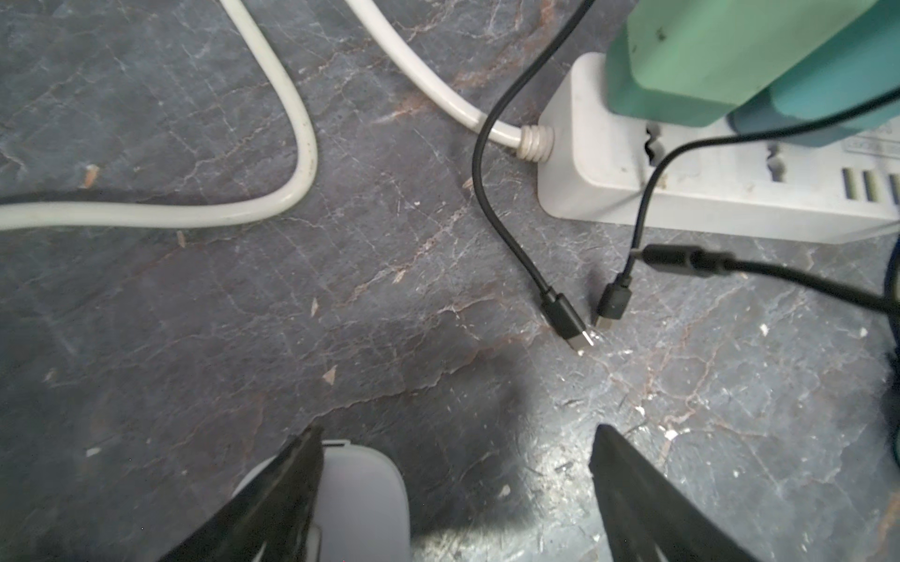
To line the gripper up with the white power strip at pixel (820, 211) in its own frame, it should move 0.14 m right and 0.05 m up.
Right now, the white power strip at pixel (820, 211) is 0.15 m from the gripper tips.
